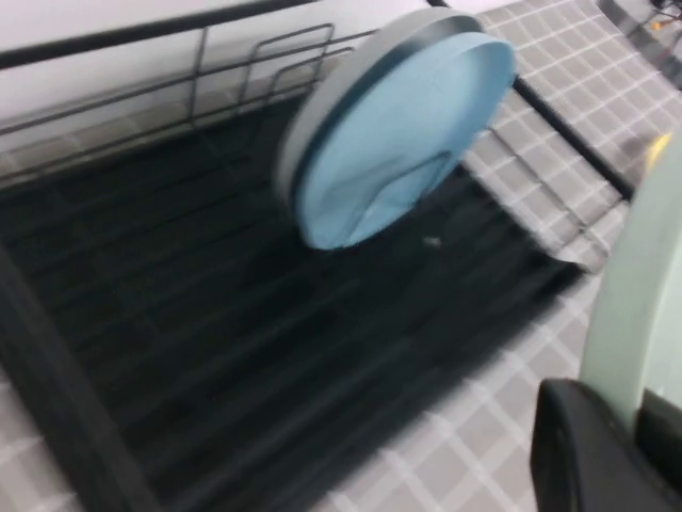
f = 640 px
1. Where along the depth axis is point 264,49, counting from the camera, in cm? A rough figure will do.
Somewhere near 58 cm.
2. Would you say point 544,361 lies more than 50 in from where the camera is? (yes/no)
no
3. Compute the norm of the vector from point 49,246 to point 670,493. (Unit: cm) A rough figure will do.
approx 44 cm
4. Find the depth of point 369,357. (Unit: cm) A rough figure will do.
About 48 cm from the camera.
